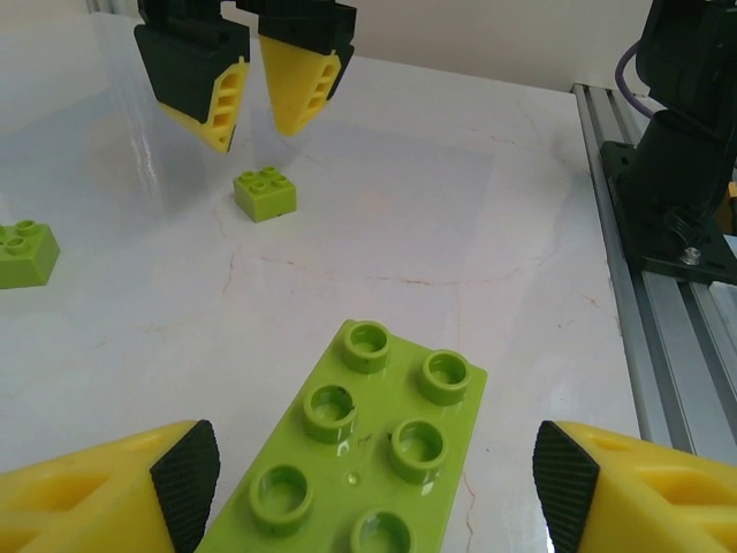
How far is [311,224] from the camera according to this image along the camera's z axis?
30.7 cm

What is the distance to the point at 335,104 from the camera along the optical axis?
1.567 ft

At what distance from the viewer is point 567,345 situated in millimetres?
243

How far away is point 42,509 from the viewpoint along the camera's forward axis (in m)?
0.061

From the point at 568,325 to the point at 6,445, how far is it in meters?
0.270

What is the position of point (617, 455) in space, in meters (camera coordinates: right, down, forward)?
(0.041, 0.029, 0.073)

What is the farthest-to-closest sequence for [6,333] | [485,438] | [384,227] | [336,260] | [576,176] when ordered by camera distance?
[576,176], [384,227], [336,260], [6,333], [485,438]

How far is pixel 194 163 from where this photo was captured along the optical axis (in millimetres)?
358

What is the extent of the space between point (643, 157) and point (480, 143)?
140 millimetres

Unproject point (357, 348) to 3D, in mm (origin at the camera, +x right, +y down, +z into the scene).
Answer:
(-2, 15, 95)

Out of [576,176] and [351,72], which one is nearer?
[576,176]

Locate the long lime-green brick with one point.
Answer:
[397,404]

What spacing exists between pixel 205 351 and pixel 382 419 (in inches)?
6.15

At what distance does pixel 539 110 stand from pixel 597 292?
1.034 feet

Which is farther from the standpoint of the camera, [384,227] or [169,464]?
[384,227]

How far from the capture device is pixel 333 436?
0.263ft

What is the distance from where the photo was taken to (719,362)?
0.803 ft

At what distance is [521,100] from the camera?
535 millimetres
